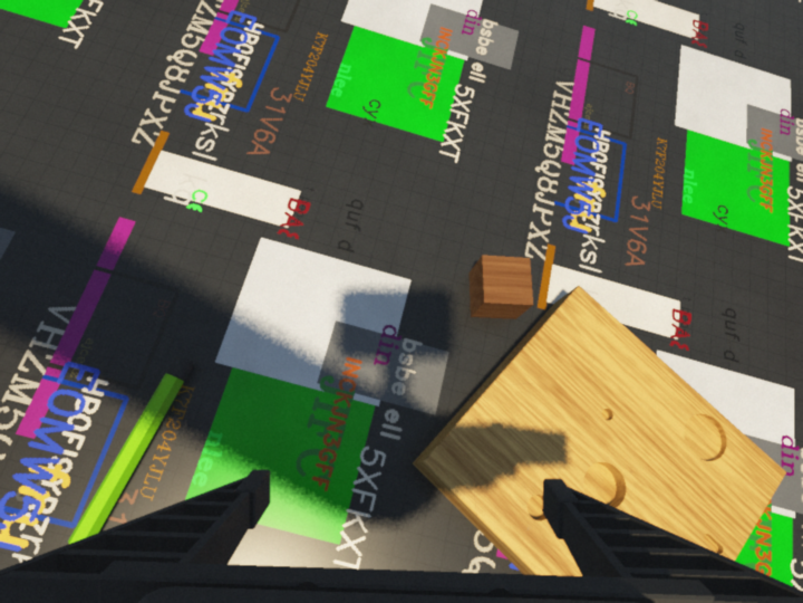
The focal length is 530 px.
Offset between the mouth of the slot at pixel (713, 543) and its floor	4 mm
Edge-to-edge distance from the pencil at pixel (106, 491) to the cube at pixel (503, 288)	158 mm
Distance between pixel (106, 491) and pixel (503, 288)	225 mm
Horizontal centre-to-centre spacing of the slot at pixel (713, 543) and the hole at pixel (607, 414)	79 mm
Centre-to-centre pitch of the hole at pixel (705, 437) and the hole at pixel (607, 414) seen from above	55 mm
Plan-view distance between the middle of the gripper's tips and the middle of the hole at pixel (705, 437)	177 mm
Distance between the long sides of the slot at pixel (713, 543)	4 mm
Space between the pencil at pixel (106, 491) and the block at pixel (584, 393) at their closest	128 mm
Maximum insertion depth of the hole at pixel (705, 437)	4 mm
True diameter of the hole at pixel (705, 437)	25 mm
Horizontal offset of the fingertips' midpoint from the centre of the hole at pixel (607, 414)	126 mm
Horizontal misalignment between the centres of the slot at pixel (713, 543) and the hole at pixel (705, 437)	52 mm
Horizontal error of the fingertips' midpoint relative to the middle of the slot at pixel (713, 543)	172 mm
